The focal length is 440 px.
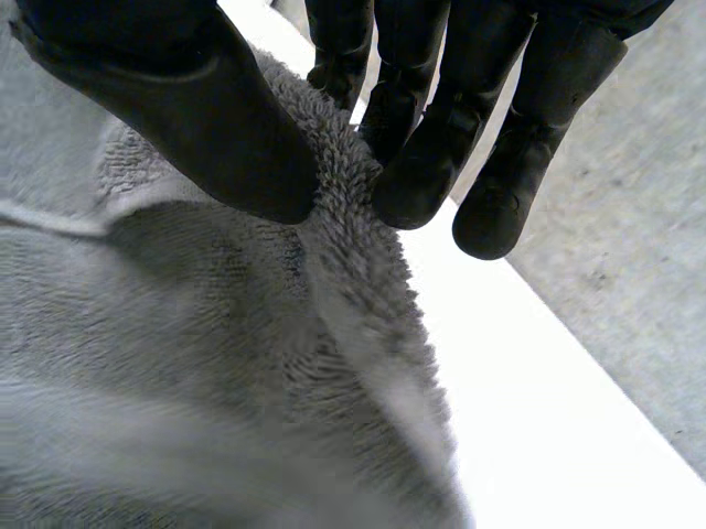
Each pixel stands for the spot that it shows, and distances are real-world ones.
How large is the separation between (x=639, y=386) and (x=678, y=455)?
0.273ft

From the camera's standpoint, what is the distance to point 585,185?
21.56 inches

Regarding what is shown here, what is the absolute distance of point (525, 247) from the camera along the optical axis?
599mm

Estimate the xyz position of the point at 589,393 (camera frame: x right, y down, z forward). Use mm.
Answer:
(277, 154, 497)

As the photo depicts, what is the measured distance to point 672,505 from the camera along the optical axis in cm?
44.1

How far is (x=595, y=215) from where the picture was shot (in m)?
0.543

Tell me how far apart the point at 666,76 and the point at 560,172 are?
0.147 m

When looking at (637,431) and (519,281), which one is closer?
(637,431)

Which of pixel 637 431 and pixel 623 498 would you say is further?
pixel 637 431

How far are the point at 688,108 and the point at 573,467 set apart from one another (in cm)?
40.7

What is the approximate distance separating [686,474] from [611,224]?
0.295m

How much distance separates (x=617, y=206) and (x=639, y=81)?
0.482 ft

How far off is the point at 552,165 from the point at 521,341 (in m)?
0.240

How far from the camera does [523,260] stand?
1.976 feet

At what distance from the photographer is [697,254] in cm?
48.2

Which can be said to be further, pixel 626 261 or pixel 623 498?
pixel 626 261

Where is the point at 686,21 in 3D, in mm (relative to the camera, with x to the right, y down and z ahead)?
(370, -263, 474)

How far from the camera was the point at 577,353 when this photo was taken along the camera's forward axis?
54.2 centimetres

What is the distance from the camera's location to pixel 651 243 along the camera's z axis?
508mm

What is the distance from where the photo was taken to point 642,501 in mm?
424

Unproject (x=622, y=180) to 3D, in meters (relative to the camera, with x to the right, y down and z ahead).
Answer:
(0.331, -0.098, 0.521)
